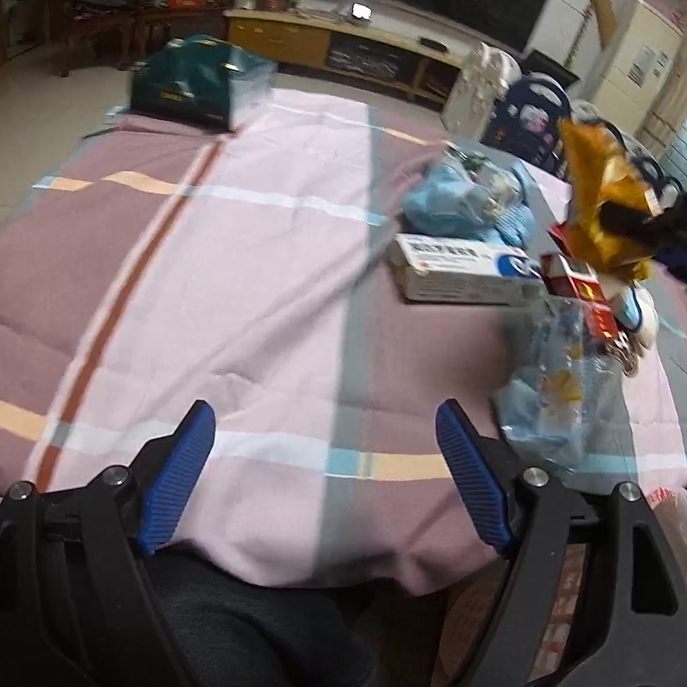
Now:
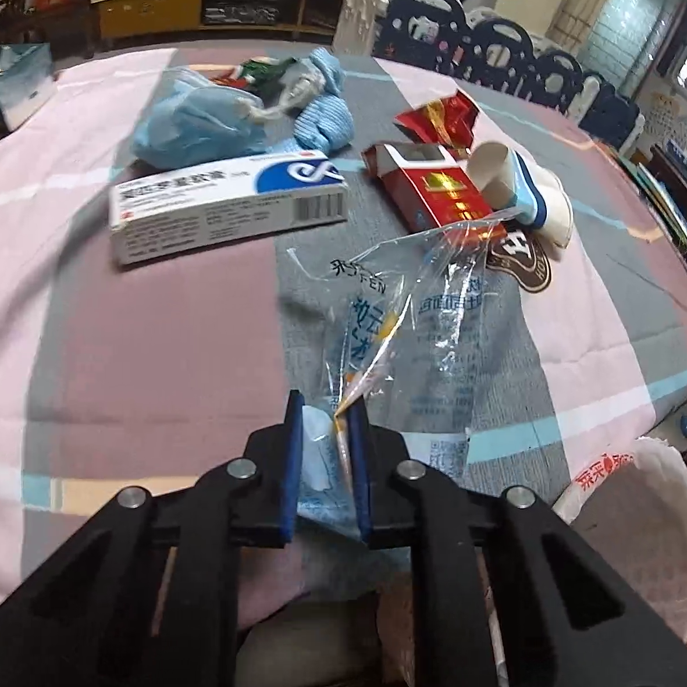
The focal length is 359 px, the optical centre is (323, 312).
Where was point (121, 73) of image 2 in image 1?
[333, 116]
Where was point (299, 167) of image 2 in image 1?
[515, 261]
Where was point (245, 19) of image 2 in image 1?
[366, 70]
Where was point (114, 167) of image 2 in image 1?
[370, 211]
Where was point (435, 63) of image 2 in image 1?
[538, 154]
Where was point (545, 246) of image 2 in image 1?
[635, 345]
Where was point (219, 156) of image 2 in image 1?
[458, 233]
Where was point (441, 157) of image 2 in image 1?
[587, 273]
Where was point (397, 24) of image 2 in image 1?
[512, 110]
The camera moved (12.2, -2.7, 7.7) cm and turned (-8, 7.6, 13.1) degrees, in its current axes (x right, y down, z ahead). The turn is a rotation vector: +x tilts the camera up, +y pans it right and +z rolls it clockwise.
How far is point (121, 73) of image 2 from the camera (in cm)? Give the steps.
In image 1: (333, 116)
Lens distortion: too large to triangulate
Estimated depth ~ 28.8 cm
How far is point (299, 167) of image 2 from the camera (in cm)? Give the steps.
In image 1: (515, 261)
Lens distortion: too large to triangulate
Estimated depth ~ 20.0 cm
